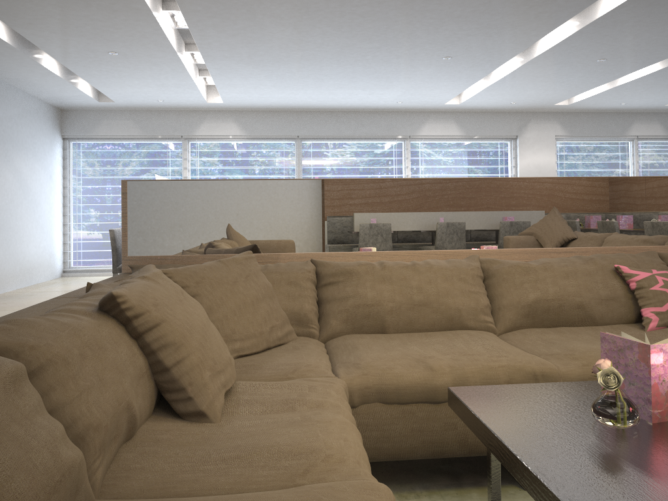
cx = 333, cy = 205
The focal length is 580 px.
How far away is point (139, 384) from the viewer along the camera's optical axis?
1.22m

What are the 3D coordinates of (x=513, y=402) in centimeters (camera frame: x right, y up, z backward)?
(41, -45, -131)

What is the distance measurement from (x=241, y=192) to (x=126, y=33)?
3378 mm

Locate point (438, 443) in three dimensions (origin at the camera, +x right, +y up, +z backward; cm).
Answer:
(30, -69, -168)

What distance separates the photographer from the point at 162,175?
29.3ft

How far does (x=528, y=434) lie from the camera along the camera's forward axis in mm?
1119

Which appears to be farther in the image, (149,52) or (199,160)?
(199,160)

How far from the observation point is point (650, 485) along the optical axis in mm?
903

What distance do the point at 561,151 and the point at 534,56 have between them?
12.8 ft

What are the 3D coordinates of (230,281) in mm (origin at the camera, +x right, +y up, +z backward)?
(-348, -257, -1940)

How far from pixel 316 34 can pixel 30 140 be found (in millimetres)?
4501

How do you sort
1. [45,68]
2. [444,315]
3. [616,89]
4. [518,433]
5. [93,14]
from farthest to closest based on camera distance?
[616,89] → [45,68] → [93,14] → [444,315] → [518,433]

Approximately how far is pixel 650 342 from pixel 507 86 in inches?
234

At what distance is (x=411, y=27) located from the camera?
509 cm

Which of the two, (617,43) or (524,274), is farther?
(617,43)

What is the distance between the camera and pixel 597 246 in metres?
2.63

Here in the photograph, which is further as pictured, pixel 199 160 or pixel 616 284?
pixel 199 160

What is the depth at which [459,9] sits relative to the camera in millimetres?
4656

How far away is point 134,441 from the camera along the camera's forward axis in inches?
45.0

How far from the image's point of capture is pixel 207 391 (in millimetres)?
1287

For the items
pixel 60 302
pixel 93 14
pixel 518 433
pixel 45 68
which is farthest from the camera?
pixel 45 68

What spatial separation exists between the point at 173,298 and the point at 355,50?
4706 millimetres

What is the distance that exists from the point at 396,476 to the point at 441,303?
636 millimetres
